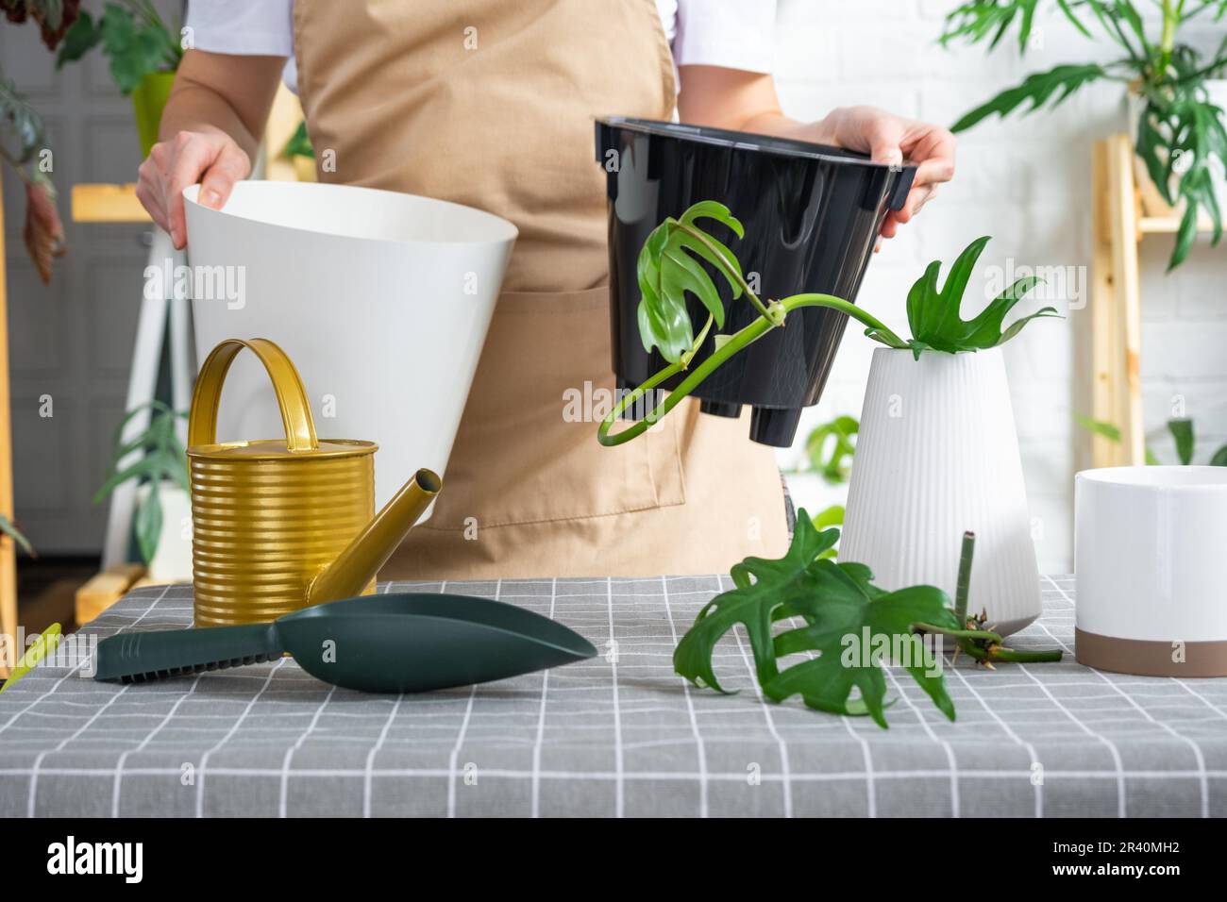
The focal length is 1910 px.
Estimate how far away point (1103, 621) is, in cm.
114.9
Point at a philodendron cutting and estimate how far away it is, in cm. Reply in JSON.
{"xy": [690, 277], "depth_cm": 116.2}
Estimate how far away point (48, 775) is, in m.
1.00
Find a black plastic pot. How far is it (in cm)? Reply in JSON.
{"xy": [778, 247], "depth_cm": 124.4}
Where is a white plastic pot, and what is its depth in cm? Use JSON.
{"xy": [348, 309], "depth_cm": 129.2}
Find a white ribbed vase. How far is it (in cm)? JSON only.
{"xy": [943, 482], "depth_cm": 119.6}
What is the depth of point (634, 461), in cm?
166.9
